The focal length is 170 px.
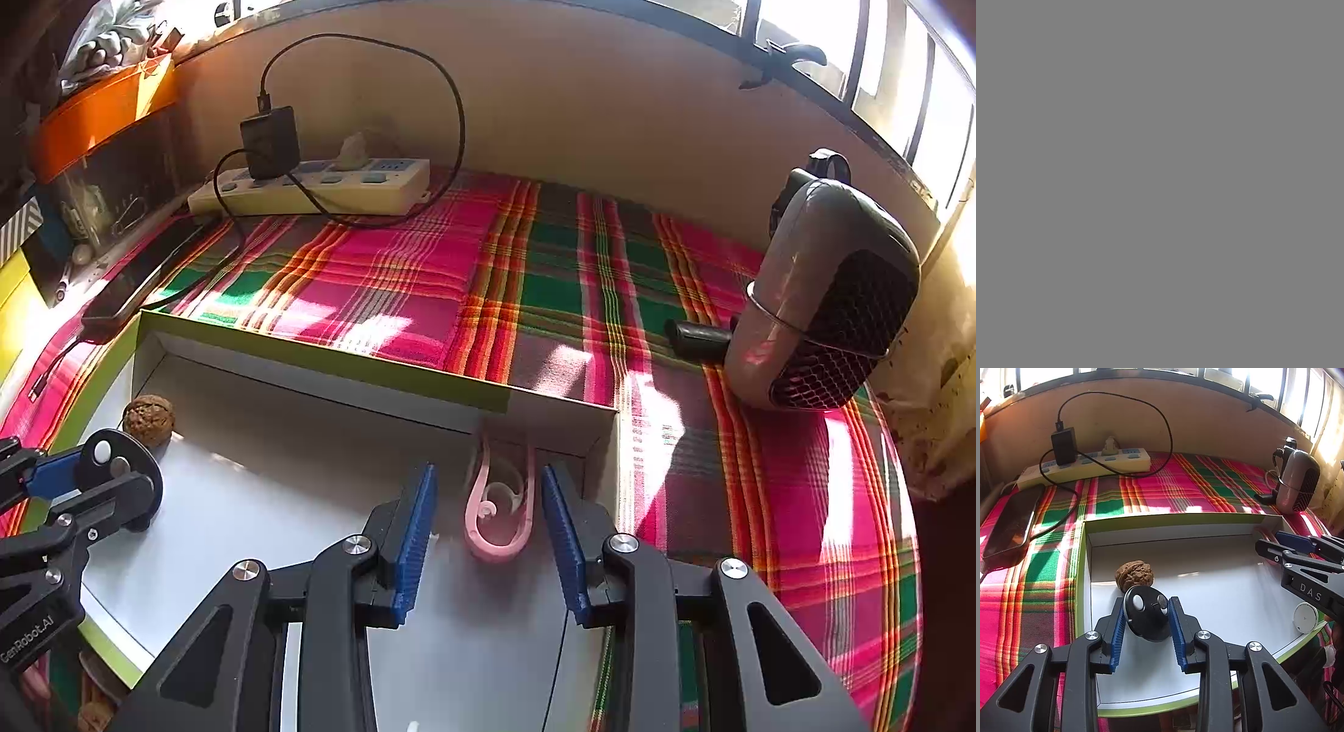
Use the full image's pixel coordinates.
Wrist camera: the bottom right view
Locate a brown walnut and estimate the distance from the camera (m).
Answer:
(1134,575), 0.123 m

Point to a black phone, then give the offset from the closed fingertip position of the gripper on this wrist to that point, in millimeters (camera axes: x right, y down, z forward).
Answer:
[1012,524], offset (-180, -77, 32)

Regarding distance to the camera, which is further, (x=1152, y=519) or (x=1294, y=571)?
(x=1152, y=519)

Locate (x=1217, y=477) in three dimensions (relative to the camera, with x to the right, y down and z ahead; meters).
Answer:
(0.116, -0.149, 0.320)

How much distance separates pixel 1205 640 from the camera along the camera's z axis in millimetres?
72

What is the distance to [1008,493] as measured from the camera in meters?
0.230

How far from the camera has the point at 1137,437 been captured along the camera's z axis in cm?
33.8

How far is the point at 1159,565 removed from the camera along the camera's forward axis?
0.521ft

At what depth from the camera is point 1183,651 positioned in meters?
0.068

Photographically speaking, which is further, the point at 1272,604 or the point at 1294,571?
the point at 1272,604

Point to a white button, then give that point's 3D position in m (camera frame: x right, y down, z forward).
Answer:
(1147, 614), at (-0.009, 0.040, 0.103)

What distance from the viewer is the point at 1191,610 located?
0.136 meters

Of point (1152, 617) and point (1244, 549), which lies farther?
point (1244, 549)

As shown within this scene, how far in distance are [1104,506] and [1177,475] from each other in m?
0.156

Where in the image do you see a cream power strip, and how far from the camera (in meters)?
(1090, 466), 0.251 meters

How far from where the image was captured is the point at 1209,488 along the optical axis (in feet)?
0.915

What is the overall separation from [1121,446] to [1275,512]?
35.8 centimetres

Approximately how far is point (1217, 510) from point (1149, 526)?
122 mm

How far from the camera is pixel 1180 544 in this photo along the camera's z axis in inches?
6.98

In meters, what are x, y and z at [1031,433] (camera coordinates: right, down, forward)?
(-0.283, -0.273, 0.236)

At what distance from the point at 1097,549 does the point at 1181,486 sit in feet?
0.570
